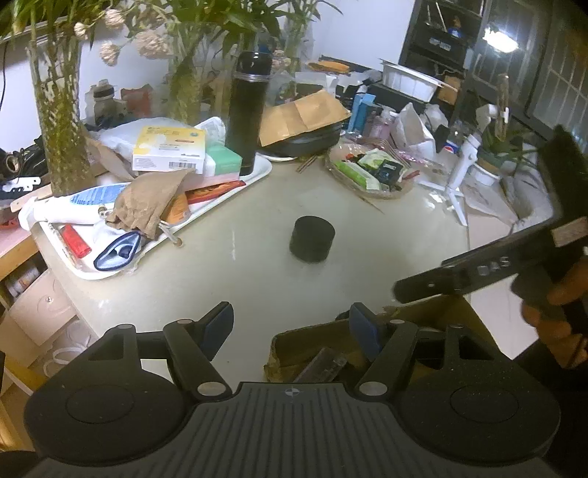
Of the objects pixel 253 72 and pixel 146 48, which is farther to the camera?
pixel 253 72

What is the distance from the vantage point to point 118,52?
6.53 inches

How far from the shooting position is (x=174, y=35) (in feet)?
1.133

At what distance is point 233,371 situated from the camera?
24.5 cm

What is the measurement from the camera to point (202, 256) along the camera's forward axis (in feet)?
1.150

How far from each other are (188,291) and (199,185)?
0.195 meters

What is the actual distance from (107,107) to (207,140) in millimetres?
461

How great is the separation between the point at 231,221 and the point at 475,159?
0.594 metres

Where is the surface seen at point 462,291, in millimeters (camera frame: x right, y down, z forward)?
(113, 31, 153)

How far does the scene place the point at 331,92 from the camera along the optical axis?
737 millimetres

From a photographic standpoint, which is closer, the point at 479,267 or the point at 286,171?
the point at 479,267

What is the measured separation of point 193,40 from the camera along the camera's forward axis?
366 millimetres

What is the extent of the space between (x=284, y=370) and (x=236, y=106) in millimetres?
415

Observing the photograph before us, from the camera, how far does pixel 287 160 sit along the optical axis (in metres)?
0.609

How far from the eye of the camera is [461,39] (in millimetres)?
868

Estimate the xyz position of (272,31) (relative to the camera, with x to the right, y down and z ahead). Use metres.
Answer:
(-0.052, -0.585, 0.581)

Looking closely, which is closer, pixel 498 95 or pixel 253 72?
pixel 253 72

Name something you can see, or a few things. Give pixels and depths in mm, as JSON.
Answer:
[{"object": "black round container", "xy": [312, 239], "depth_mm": 355}, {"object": "white tray", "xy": [262, 167], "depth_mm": 537}, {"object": "cardboard box", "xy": [305, 340], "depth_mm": 222}, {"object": "tall black flask", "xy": [248, 110], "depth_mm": 434}]
